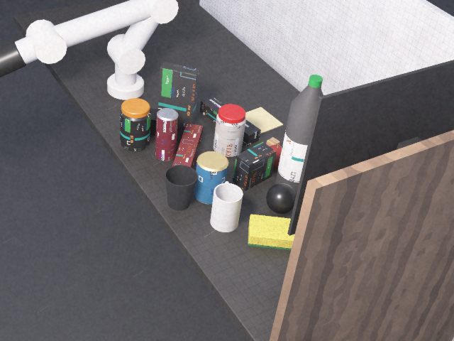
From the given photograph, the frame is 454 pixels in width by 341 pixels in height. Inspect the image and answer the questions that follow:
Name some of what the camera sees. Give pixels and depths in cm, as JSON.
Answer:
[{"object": "box", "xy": [179, 91], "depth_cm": 175.3}, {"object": "sponge", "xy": [269, 232], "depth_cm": 149.8}]

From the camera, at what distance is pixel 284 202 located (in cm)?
155.2

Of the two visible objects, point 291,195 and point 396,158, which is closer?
point 396,158

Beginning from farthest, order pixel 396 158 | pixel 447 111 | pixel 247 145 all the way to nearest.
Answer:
pixel 247 145 → pixel 447 111 → pixel 396 158

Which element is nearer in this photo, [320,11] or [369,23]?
[369,23]

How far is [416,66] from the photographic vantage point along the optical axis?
1.734m

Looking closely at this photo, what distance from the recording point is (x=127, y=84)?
1.883 m

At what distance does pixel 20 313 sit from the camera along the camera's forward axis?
220.7 centimetres

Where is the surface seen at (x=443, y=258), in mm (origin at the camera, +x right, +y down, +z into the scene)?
(451, 183, 1395)

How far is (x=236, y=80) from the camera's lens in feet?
6.690

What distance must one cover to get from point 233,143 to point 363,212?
66.6cm

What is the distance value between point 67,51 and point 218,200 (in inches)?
34.22

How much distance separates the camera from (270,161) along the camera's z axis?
1.657 m

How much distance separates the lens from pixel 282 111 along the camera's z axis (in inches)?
76.29

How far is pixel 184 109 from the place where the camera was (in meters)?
1.785

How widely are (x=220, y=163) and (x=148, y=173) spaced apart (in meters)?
0.214

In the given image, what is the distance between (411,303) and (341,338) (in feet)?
0.648

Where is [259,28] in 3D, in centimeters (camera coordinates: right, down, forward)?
(11.1, -48.9, 229.8)
